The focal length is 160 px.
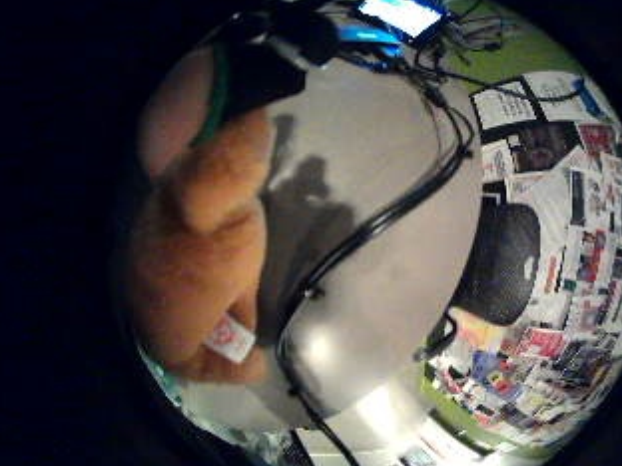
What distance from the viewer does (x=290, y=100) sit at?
114 mm

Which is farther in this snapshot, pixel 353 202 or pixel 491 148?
pixel 491 148

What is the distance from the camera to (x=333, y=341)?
121mm

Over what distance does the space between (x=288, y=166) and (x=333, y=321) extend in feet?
0.41

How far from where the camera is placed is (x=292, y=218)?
115mm

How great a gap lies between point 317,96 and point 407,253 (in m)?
0.17

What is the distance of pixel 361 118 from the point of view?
0.393 ft

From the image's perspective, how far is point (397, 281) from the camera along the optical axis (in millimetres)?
126

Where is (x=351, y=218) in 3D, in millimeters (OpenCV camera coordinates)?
(30, -11, 119)

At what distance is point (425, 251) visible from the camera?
12.9 cm

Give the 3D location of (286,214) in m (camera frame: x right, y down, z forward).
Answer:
(-0.018, -0.013, 0.115)

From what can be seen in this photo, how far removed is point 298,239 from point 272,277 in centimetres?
3.3

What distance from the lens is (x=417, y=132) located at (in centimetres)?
12.3

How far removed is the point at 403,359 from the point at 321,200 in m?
0.20

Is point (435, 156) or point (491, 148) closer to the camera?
point (435, 156)

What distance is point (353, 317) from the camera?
0.12 metres

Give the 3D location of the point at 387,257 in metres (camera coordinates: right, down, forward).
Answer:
(0.063, 0.021, 0.123)

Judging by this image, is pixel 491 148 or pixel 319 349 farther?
pixel 491 148

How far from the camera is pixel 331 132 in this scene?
11.8 cm

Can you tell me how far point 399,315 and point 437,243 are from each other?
0.277 ft

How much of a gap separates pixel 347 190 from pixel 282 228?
0.184ft
